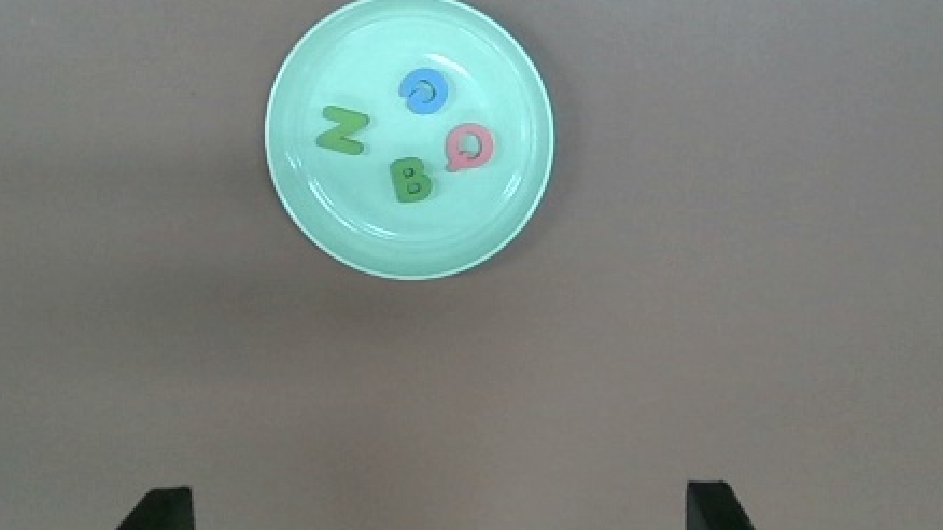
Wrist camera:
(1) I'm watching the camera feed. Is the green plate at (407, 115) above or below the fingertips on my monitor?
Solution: above
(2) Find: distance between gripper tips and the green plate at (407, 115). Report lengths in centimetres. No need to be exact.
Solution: approx. 45 cm
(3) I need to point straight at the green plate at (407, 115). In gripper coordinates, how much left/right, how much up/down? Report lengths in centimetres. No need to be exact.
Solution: left by 5 cm; up by 7 cm
